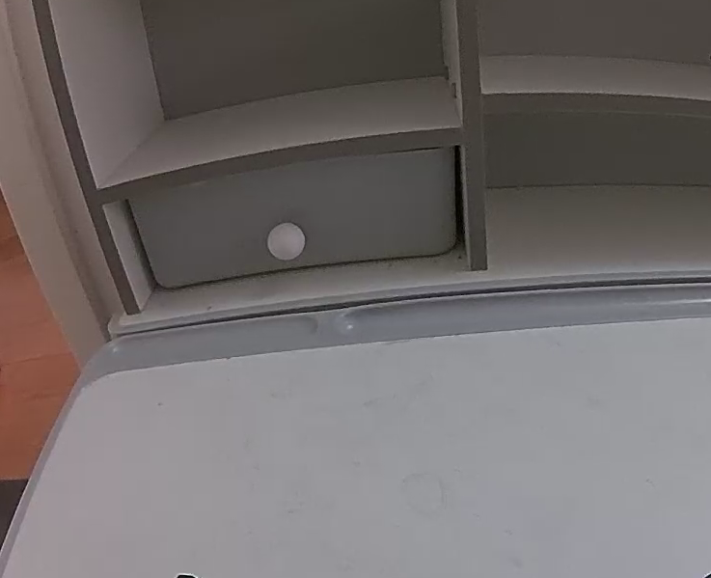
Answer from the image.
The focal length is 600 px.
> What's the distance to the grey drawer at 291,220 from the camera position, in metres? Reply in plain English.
The range from the camera to the grey drawer at 291,220 is 0.398 metres.
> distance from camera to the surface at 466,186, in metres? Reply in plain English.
By my estimate, the surface at 466,186 is 0.366 metres from the camera.
